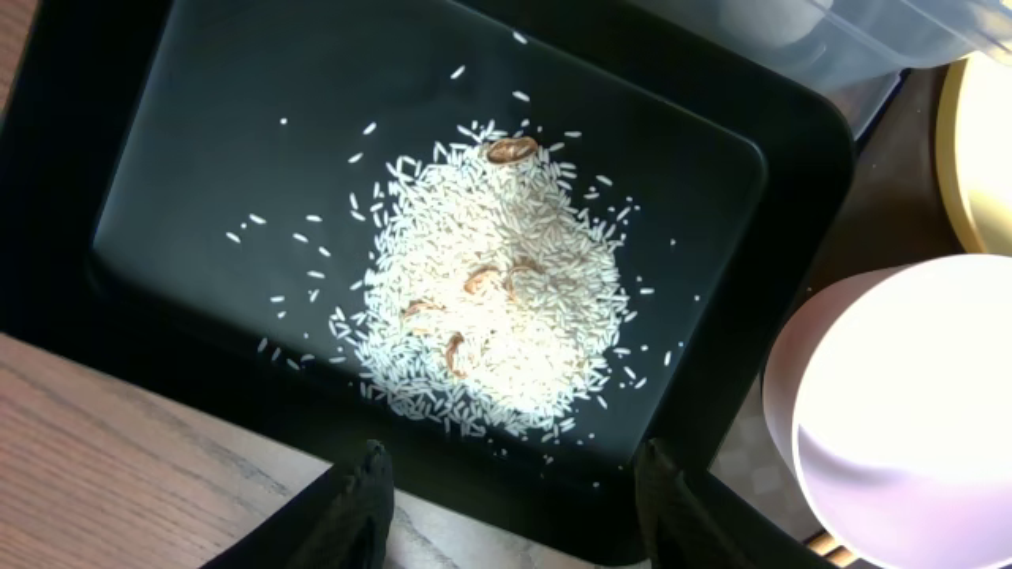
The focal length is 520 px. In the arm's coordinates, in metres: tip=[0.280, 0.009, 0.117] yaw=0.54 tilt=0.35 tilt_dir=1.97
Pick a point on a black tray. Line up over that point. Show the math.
Black tray: pixel (725, 150)
Going straight down, the gripper lands at: (493, 335)
Error right in the image ≈ 0.096 m
Error up in the image ≈ 0.078 m
Image right, in the arm's axes = (cos(yaw), sin(yaw)) = (cos(0.54), sin(0.54)) = (0.858, 0.514)
Image up, in the arm's axes = (-sin(yaw), cos(yaw)) = (-0.514, 0.858)
Move = error right × image right + error up × image up = 0.096 × (0.858, 0.514) + 0.078 × (-0.514, 0.858) = (0.042, 0.116) m
Goal = tip + move = (0.280, 0.009) + (0.042, 0.116) = (0.322, 0.125) m
Distance to move = √(0.042² + 0.116²) = 0.123 m
Already lined up (within 0.02 m)? 0.123 ≥ 0.02, so no
